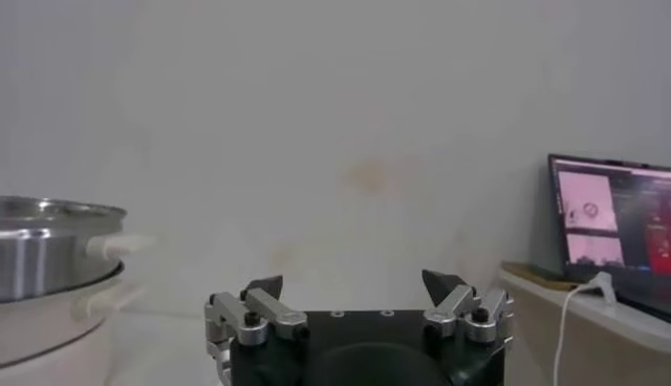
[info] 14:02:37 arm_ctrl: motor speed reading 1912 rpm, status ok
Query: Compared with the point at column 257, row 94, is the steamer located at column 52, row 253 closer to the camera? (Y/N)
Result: Y
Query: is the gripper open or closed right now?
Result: the gripper is open, with its two fingers spread apart.
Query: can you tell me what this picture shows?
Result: a two-fingered black and silver gripper faces a plain pale wall, with stacked metal and white cookware on the left and a lit screen on a white ledge at the right.
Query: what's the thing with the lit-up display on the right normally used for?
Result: it's a screen, normally used for viewing things like images, text or video.
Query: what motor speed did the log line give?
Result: 1912 rpm
